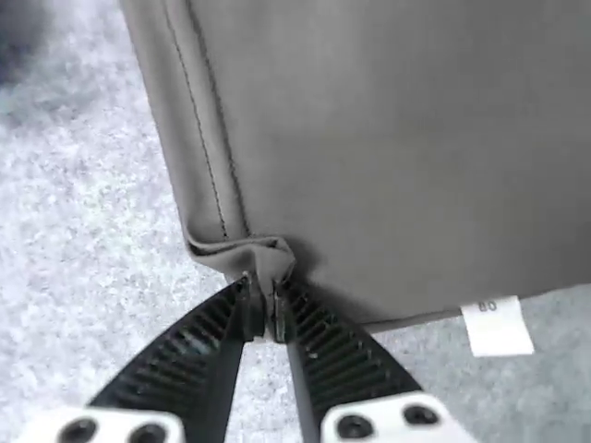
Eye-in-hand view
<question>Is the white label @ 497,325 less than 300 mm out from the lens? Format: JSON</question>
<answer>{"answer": true}</answer>
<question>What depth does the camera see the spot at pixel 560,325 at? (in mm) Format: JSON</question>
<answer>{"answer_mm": 135}</answer>
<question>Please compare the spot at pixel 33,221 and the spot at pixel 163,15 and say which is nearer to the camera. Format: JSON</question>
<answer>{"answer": "spot at pixel 163,15"}</answer>
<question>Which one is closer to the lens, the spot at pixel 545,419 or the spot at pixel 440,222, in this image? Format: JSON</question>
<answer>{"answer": "spot at pixel 440,222"}</answer>
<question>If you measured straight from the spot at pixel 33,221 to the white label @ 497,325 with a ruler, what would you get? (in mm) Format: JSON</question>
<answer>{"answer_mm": 156}</answer>
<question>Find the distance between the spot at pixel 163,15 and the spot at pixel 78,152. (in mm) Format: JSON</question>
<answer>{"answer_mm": 51}</answer>
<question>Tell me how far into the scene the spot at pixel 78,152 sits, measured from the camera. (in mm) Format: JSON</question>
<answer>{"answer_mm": 134}</answer>
